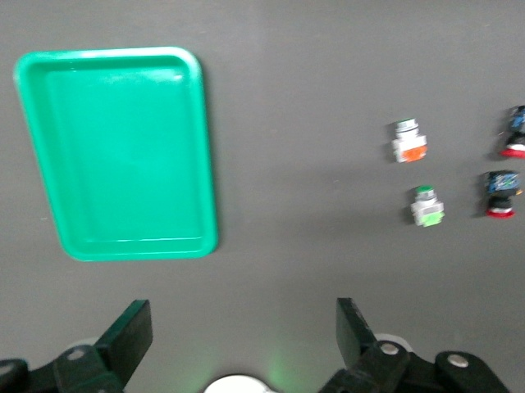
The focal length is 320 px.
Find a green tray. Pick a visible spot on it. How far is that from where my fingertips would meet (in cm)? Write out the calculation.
Where the fingertips would meet: pixel (245, 319), depth ≈ 16.4 cm
Green tray: pixel (116, 116), depth ≈ 49.1 cm
Forward = object depth - fingertip depth = 49.1 - 16.4 = 32.7 cm
Right of the fingertips ≈ -22.1 cm
Down from the fingertips ≈ -19.2 cm
Total distance = √(forward² + right² + down²) = √(32.7² + (-22.1)² + (-19.2)²) = 43.9 cm
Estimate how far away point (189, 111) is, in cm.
48.8
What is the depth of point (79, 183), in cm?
52.5
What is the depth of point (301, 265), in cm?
57.8
